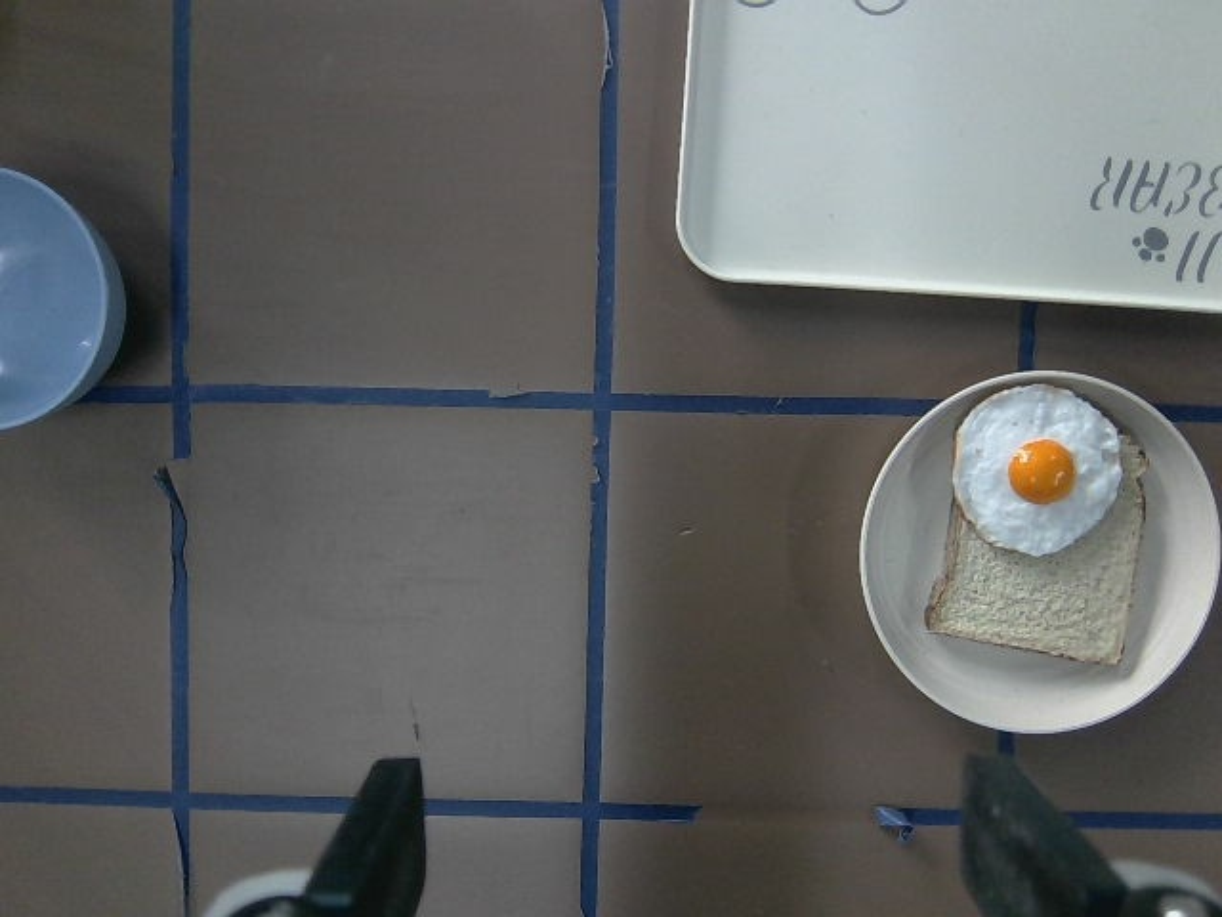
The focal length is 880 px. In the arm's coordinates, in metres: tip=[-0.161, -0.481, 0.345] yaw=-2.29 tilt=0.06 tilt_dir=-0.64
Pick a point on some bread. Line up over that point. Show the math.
Bread: at (1062, 602)
Spot straight below the gripper: (641, 532)
Error right in the image ≈ 0.235 m
Error up in the image ≈ -0.040 m
Image right, in the arm's axes = (cos(yaw), sin(yaw)) = (cos(-2.29), sin(-2.29)) = (-0.659, -0.752)
Image up, in the arm's axes = (-sin(yaw), cos(yaw)) = (0.752, -0.659)
Move = error right * image right + error up * image up = 0.235 * (-0.659, -0.752) + (-0.040) * (0.752, -0.659) = (-0.185, -0.150) m
Target = tip + move = (-0.161, -0.481) + (-0.185, -0.150) = (-0.346, -0.631) m
Distance to move = sqrt((-0.185)^2 + (-0.150)^2) = 0.238 m
Lined up already (within 0.02 m)? 0.238 >= 0.02, so no
